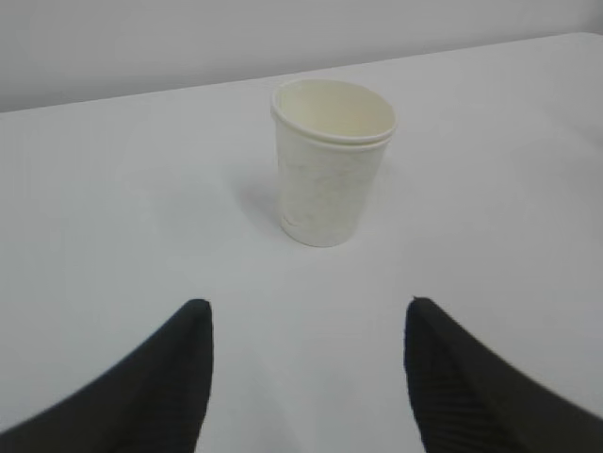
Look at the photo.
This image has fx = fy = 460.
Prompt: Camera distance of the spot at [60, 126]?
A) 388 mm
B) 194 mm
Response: A

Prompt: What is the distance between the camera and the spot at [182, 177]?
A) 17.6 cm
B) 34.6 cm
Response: B

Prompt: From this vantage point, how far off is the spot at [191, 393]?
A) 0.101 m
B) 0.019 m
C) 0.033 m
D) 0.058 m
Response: A

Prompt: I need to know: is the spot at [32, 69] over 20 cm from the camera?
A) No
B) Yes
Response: B

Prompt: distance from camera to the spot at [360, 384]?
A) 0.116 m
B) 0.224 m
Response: B

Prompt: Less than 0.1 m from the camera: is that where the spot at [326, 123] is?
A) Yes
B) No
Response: B

